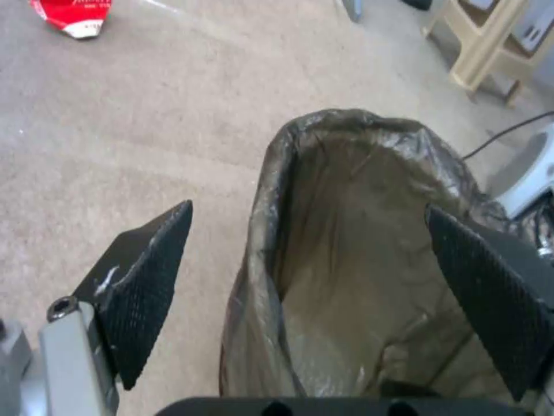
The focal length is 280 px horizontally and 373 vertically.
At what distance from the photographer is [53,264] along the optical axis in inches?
13.52

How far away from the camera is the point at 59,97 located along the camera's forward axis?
467mm

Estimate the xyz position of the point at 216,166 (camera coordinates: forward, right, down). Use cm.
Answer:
(52.1, -11.1, -6.2)

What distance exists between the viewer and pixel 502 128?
1.11 meters

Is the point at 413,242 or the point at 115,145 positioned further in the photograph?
the point at 115,145

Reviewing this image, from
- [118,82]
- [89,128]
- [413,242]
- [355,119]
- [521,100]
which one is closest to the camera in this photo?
[355,119]

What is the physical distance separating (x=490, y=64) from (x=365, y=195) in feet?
3.83

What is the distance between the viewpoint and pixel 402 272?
31.6 centimetres

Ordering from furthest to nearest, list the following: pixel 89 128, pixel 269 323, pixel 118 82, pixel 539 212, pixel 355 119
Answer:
pixel 539 212 > pixel 118 82 > pixel 89 128 > pixel 355 119 > pixel 269 323

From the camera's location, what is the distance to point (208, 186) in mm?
493

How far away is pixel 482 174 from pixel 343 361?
770 mm

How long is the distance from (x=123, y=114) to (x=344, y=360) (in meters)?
0.47

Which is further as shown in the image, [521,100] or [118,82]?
[521,100]

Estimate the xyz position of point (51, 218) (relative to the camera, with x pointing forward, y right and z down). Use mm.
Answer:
(369, -296, 6)

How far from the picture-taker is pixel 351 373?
355 mm

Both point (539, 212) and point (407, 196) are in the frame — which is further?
point (539, 212)

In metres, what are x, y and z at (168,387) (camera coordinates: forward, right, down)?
(0.324, -0.124, 0.151)

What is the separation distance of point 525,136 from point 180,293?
4.593 feet

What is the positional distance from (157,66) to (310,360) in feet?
1.72

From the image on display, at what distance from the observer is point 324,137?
247mm

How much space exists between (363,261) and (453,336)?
0.10m

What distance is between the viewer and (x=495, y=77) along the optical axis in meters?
1.39

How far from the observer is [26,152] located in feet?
1.31
